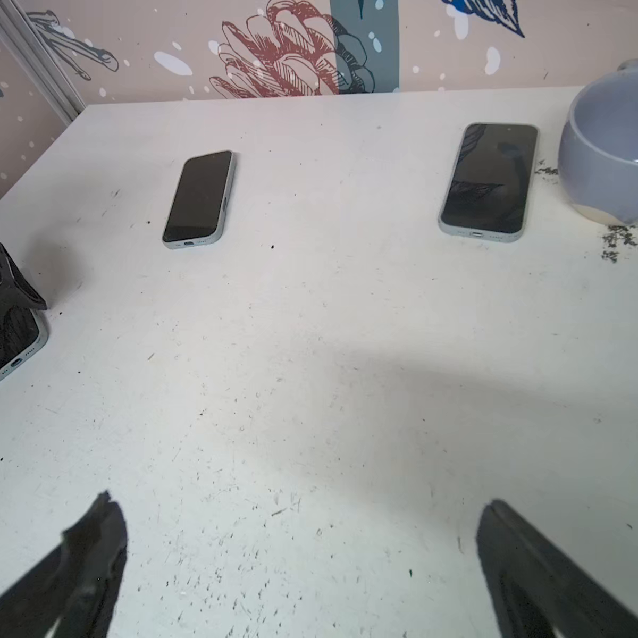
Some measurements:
1. Would the phone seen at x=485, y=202 have to move left to line up with the gripper? Format: JSON
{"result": true}
2. Moving forward 0.19 m, would the gripper's fingertips go farther than the phone? Format: JSON
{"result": false}
